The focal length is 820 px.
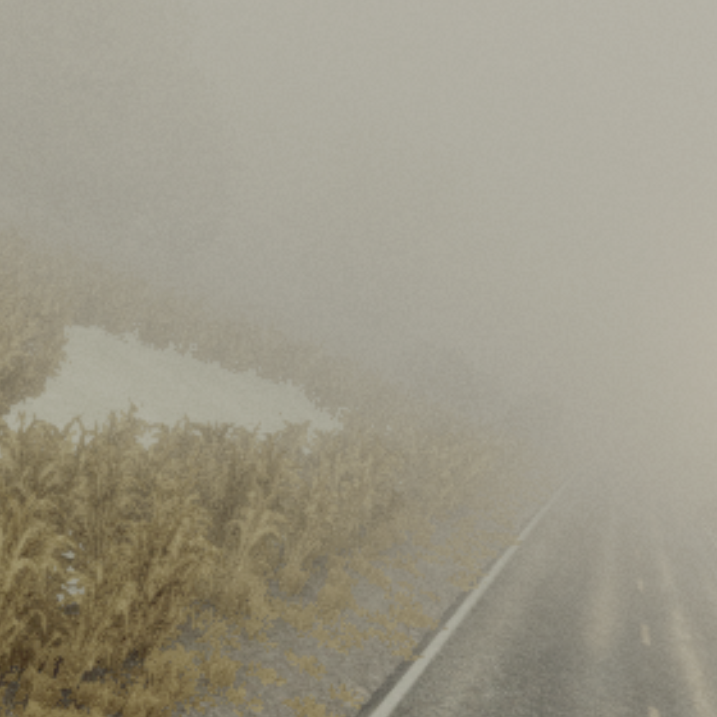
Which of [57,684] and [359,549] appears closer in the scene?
[57,684]

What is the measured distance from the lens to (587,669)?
1401 cm

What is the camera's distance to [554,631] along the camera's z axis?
1552cm

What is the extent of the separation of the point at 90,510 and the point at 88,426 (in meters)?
9.79

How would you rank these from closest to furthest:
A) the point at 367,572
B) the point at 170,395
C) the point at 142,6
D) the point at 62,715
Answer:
the point at 62,715 → the point at 367,572 → the point at 170,395 → the point at 142,6

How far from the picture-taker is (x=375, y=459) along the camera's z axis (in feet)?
57.3

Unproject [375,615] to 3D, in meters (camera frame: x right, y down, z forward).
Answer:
(0.27, 4.29, 12.93)

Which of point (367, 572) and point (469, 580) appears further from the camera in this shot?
point (469, 580)

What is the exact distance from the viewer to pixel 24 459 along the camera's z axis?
1001cm

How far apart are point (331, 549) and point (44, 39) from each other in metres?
33.1

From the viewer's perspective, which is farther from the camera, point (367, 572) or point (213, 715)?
point (367, 572)

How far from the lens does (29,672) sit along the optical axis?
718 centimetres

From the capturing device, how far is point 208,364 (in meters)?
33.1

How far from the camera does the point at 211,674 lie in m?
8.54

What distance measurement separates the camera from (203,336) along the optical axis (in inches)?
1241

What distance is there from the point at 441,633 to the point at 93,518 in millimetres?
6275

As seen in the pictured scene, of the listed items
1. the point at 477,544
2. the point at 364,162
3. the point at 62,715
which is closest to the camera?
the point at 62,715

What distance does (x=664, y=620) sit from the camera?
2042cm
